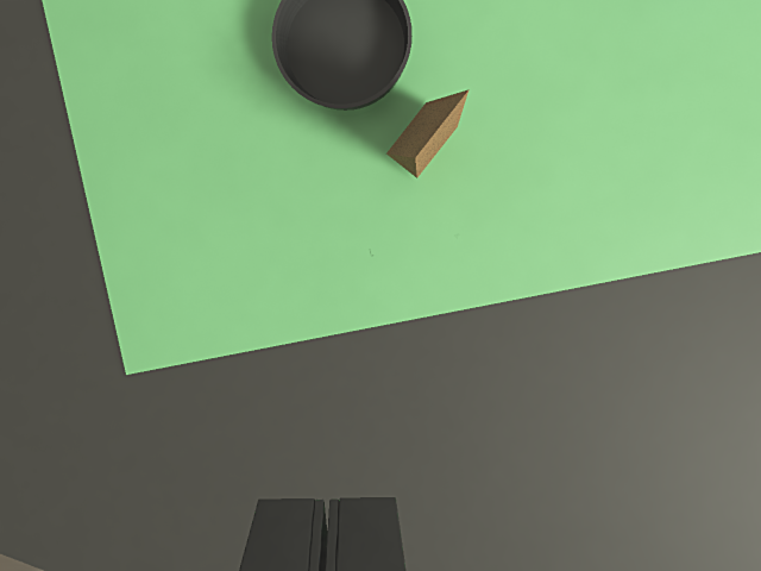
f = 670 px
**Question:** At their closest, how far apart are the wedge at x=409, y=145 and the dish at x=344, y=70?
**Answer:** 2.2 cm

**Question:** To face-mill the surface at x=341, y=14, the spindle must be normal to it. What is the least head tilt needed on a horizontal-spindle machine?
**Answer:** 90°

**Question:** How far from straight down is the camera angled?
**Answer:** 5°

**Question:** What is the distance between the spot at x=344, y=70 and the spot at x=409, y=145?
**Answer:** 9.3 cm

